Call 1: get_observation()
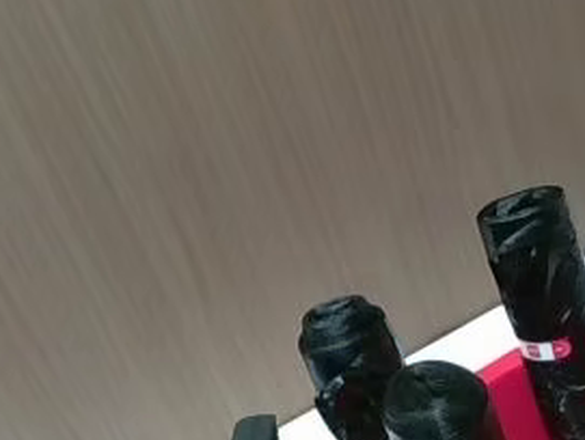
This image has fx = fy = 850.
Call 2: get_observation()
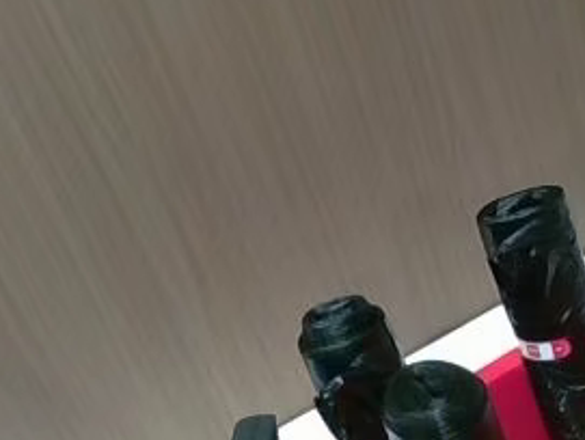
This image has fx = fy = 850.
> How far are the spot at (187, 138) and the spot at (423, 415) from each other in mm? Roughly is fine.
301 mm
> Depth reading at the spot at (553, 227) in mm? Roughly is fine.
401 mm
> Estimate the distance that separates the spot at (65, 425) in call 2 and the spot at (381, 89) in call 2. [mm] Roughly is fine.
297 mm
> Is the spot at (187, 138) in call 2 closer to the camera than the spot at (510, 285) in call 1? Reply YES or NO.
NO
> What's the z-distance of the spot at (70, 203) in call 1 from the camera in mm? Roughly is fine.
536 mm
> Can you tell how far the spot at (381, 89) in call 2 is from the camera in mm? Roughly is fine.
581 mm
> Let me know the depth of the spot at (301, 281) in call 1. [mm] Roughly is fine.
598 mm
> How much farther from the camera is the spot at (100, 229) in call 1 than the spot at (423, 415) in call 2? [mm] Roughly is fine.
252 mm
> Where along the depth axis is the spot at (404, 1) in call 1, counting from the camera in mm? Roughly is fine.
569 mm
